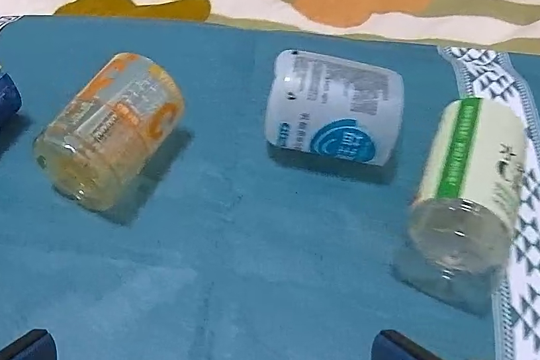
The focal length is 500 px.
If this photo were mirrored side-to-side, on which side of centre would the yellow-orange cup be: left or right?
Right
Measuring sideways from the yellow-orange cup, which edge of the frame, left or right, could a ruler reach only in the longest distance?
Right
